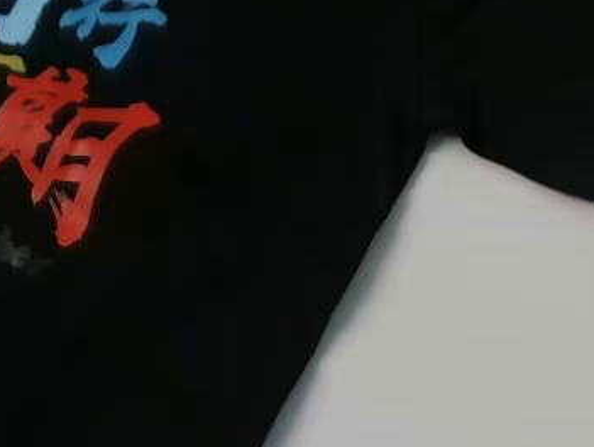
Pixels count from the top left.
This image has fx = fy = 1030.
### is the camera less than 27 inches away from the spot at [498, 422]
yes

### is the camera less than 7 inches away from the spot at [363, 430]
no

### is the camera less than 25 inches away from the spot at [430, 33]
yes

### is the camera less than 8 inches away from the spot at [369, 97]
no

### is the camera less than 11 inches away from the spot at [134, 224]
no

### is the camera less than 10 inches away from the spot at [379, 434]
no

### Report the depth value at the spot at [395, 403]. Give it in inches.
14.9 inches

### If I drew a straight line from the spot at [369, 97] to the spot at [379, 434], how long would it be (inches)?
5.5 inches

